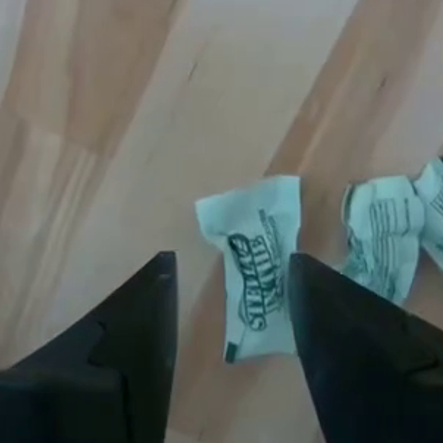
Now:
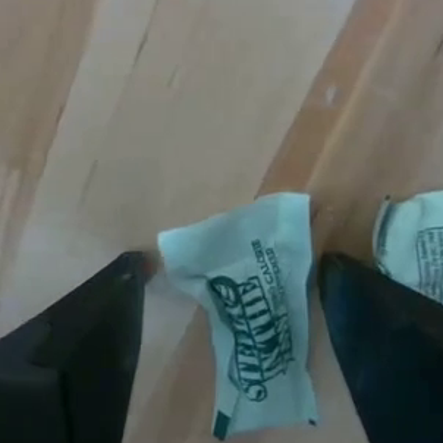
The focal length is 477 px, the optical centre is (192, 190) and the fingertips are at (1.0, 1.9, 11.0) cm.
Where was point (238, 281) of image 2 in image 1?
[249, 237]
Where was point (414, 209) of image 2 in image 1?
[368, 189]
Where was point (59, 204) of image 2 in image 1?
[123, 178]
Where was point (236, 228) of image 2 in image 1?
[249, 200]
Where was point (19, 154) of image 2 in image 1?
[99, 142]
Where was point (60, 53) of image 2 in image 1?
[137, 73]
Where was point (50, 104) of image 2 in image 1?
[126, 108]
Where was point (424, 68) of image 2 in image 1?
[374, 95]
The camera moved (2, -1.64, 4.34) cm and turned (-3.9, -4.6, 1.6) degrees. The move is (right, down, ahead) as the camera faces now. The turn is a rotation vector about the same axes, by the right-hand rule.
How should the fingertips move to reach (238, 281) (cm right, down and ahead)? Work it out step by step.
Match in image 1: (249, 237)
Lens distortion: small
With the camera's turn undone = (249, 237) rotated by (3.9, 4.6, -1.6) degrees = (289, 203)
Disparity in y = 203 − 281 = -78 px
Pixels from centre = 203 − 190 = 13 px
Depth = (focal length × move down − pixels from centre × move ahead) / disparity = (477 × (-1.64) − 13 × 4.34) / (-78) = (-782.28 − 56.42) / (-78) = -838.7 / (-78) = 10.8 cm
Right of the camera = (x − centre x) × depth / focal length = (238 − 192) × 10.8 / 477 = 1.0 cm
Down from the camera = (y − centre y) × depth / focal length = (281 − 190) × 10.8 / 477 = 2.1 cm
From the fingertips = (right, down, depth) − fingertips = (1.0, 2.1, 10.8) − (1.0, 1.9, 11.0) = (0.0, 0.2, -0.2) cm
Is that point where the fingertips would close? yes
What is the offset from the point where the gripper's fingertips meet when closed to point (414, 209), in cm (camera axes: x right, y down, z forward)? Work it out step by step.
Match in image 1: (368, 189)
Lens distortion: small
With the camera's turn undone = (368, 189) rotated by (3.9, 4.6, -1.6) degrees = (413, 150)
Disparity in y = 150 − 209 = -59 px
Pixels from centre = 150 − 190 = -40 px
Depth = (focal length × move down − pixels from centre × move ahead) / disparity = (477 × (-1.64) − (-40) × 4.34) / (-59) = (-782.28 − (-173.6)) / (-59) = -608.68 / (-59) = 10.3 cm
Right of the camera = (x − centre x) × depth / focal length = (414 − 192) × 10.3 / 477 = 4.8 cm
Down from the camera = (y − centre y) × depth / focal length = (209 − 190) × 10.3 / 477 = 0.4 cm
From the fingertips = (right, down, depth) − fingertips = (4.8, 0.4, 10.3) − (1.0, 1.9, 11.0) = (3.8, -1.5, -0.7) cm
Is that point where the fingertips would close? maybe
